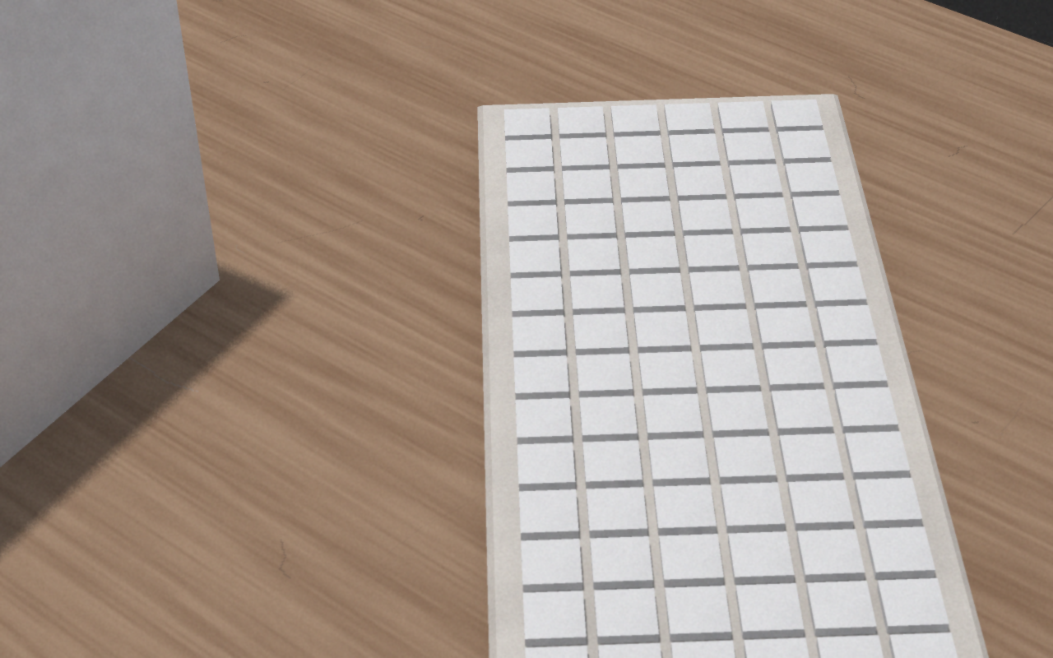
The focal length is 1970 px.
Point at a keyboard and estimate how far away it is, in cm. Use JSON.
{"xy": [701, 393], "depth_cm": 58.9}
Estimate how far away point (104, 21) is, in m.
0.562
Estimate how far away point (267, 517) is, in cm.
57.3
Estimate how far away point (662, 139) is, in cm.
68.9
